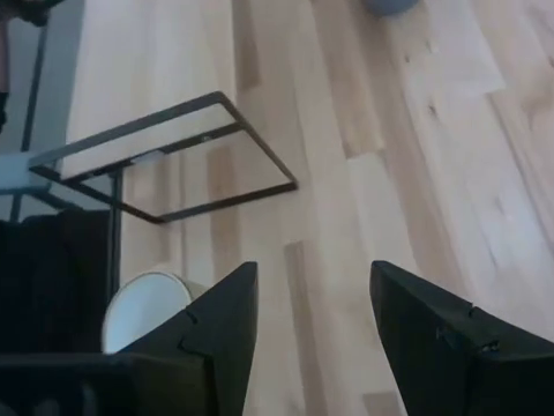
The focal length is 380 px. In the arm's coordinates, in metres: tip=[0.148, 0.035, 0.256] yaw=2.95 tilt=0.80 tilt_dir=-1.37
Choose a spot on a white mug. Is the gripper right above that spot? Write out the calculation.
White mug: pixel (146, 312)
Where the gripper would land: (397, 327)
Offset right in the image ~ -0.216 m
Offset up in the image ~ 0.012 m
Image right, in the arm's axes = (cos(yaw), sin(yaw)) = (cos(2.95), sin(2.95)) = (-0.982, 0.190)
Image up, in the arm's axes = (-sin(yaw), cos(yaw)) = (-0.190, -0.982)
Move = offset right * image right + offset up * image up = -0.216 * (-0.982, 0.190) + 0.012 * (-0.190, -0.982) = (0.210, -0.053) m
Goal = tip + move = (0.148, 0.035) + (0.210, -0.053) = (0.358, -0.018) m
Distance to move = sqrt(0.210**2 + (-0.053)**2) = 0.217 m
Lined up (within 0.02 m)? 0.217 >= 0.02, so no
